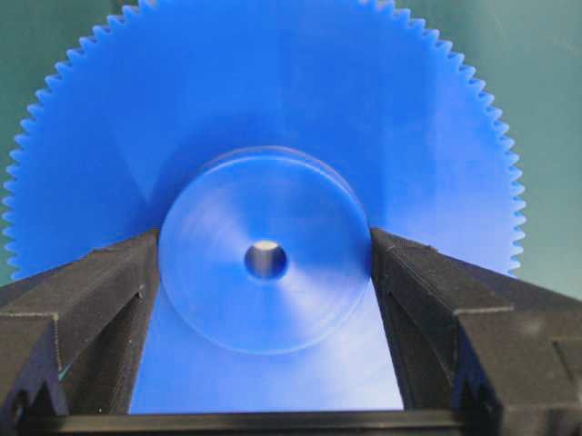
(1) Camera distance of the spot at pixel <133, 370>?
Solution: Roughly 5.6 inches
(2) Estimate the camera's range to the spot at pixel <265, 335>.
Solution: Roughly 6.8 inches
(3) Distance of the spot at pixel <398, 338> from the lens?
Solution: Roughly 5.4 inches
